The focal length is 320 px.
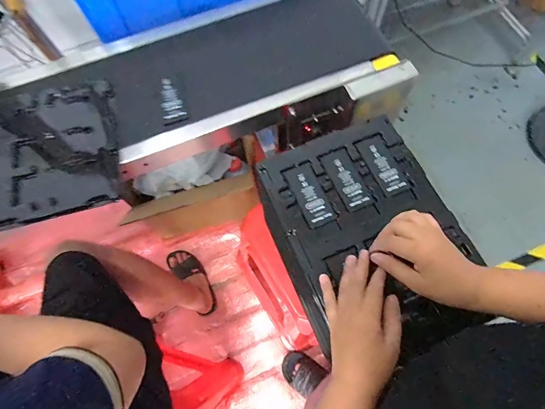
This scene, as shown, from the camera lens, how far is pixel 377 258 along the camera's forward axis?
40.7 centimetres

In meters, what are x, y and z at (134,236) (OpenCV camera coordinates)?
(-0.498, 0.117, 1.168)

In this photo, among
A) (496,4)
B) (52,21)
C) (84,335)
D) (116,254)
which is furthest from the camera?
(496,4)

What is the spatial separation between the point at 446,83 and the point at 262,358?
1320 millimetres

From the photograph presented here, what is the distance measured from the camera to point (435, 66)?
1.370 m

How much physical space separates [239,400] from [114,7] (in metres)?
1.125

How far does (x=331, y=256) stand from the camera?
0.453 metres

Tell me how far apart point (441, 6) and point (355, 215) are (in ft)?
5.534

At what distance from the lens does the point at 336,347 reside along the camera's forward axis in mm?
377

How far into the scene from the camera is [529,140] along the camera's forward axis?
4.296 feet

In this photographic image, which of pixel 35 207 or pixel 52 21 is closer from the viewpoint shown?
pixel 35 207

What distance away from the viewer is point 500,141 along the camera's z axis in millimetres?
1349

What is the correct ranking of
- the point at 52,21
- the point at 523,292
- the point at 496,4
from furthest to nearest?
the point at 496,4, the point at 52,21, the point at 523,292

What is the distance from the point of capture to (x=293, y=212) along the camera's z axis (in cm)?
47.7

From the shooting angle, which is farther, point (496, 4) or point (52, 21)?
point (496, 4)

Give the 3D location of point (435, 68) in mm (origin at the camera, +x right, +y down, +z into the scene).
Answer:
(686, -574, 1372)

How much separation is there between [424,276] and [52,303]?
678 millimetres

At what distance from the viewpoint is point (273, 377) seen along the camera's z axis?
1.077m

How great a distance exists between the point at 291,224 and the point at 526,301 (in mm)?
278

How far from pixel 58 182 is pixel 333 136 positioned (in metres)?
0.438

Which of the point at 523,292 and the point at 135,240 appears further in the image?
the point at 135,240

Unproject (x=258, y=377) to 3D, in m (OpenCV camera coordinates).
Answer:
(-0.047, 0.573, 1.078)

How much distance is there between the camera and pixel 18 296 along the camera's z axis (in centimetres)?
112.4
